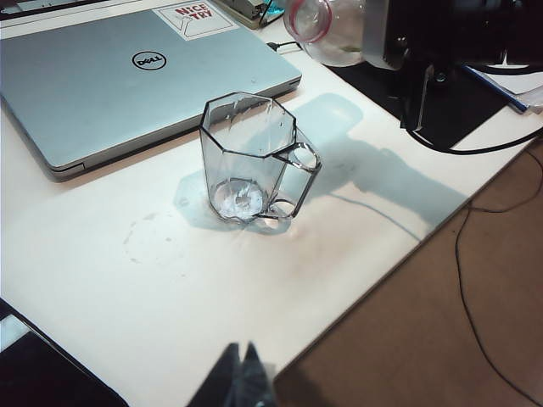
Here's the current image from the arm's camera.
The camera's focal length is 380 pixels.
Looking through the camera, the closed Dell laptop at <127, 84> is about 44.2 cm away.
Looking at point <378, 226> and point <305, 77>, what sits nearer the lens is point <378, 226>.
The range from the camera to point <62, 37> is 47.8 cm.
